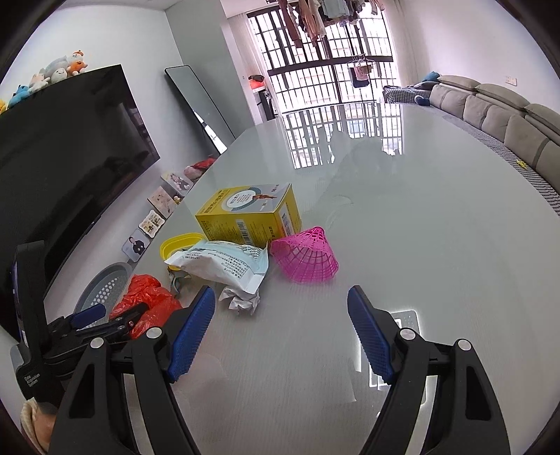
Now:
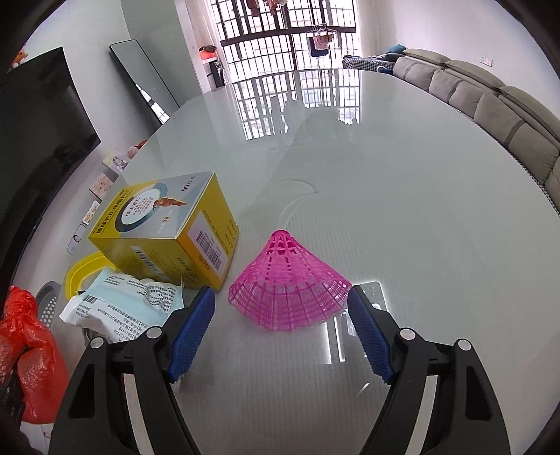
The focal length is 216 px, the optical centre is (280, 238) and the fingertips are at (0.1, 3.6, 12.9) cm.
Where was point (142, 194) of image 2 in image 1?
[240, 192]
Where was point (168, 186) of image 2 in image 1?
[261, 189]
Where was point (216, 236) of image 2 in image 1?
[291, 220]
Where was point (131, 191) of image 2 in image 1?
[229, 191]
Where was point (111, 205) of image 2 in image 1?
[212, 198]
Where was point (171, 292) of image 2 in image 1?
[258, 251]
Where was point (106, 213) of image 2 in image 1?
[210, 202]
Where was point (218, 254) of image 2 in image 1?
[290, 231]
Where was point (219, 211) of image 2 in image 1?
[292, 206]
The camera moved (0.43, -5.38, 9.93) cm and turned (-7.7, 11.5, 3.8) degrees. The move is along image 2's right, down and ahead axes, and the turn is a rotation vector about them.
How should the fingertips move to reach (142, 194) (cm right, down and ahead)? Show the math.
Match in image 1: (240, 192)
Lens distortion: too large to triangulate
Depth ≈ 15.0 cm
Right of the camera ≈ -11.5 cm
Down from the camera ≈ -3.7 cm
From the fingertips = (right, down, depth) − fingertips = (-11.5, -3.7, 15.0) − (0.1, 3.6, 12.9) = (-11.6, -7.3, 2.1) cm
Between the fingers? no
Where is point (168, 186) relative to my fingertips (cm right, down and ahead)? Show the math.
Match in image 1: (261, 189)
Lens distortion: too large to triangulate
Depth ≈ 14.6 cm
Right of the camera ≈ -8.6 cm
Down from the camera ≈ -4.0 cm
From the fingertips = (right, down, depth) − fingertips = (-8.6, -4.0, 14.6) − (0.1, 3.6, 12.9) = (-8.7, -7.6, 1.7) cm
Between the fingers? no
